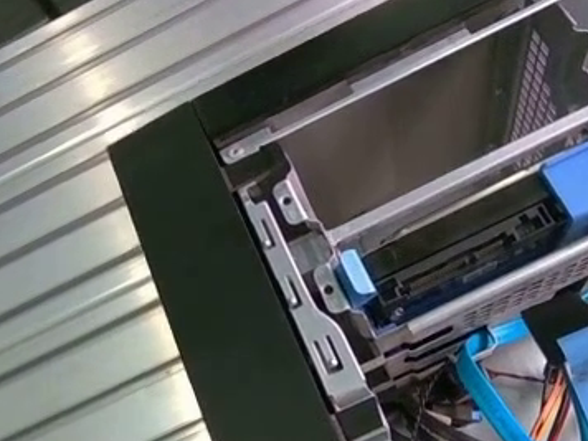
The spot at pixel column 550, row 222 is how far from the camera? 0.215m.
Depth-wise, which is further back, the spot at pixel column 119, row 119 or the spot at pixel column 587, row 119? The spot at pixel column 119, row 119.
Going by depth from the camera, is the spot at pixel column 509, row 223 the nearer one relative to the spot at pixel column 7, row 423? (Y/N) Y.
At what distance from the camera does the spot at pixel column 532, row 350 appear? 0.334m.
